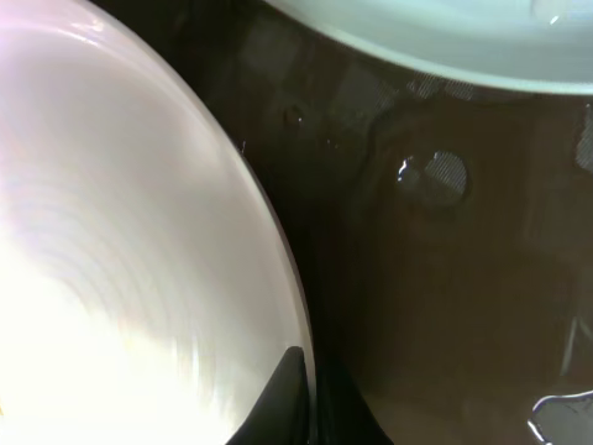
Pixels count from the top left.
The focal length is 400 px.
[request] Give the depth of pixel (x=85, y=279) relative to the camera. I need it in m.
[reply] 0.123
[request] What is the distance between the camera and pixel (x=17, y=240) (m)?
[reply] 0.132
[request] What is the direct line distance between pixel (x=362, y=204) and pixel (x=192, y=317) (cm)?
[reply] 5.6
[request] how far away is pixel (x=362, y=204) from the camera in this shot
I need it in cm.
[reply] 9.3
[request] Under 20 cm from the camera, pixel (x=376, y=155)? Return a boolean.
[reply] True
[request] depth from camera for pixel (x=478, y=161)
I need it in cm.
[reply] 8.3
